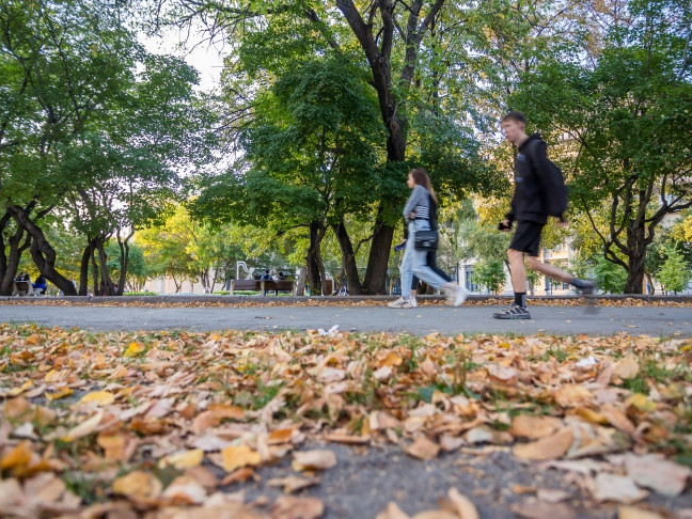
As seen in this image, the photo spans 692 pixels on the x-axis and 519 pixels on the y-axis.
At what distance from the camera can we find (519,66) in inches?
692

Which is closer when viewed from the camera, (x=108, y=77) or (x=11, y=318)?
(x=11, y=318)

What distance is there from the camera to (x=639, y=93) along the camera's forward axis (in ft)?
42.0

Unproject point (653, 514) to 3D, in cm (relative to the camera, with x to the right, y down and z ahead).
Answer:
(76, 63, 122)

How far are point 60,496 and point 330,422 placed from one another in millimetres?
954

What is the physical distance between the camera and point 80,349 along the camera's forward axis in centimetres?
395

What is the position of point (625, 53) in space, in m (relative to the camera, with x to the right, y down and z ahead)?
(7.47, -5.50, 13.32)

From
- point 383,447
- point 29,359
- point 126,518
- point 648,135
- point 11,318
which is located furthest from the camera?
point 648,135

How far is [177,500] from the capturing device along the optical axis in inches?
53.9

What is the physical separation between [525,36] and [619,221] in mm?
9715

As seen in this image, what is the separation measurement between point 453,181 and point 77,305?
425 inches

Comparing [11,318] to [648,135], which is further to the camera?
[648,135]

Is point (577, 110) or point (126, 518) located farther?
point (577, 110)

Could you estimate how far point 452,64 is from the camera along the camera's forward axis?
1321cm

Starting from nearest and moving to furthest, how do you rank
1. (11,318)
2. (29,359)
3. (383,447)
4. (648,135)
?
(383,447) → (29,359) → (11,318) → (648,135)

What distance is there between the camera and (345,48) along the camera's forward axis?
15484 mm

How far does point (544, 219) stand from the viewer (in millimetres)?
5710

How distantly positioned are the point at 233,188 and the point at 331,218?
290 centimetres

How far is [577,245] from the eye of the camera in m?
32.1

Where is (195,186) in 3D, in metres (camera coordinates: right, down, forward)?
(-4.66, -2.27, 15.42)

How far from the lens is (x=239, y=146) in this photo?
55.3 ft

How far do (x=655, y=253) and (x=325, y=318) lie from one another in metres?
39.7

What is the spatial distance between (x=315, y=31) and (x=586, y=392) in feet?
47.1
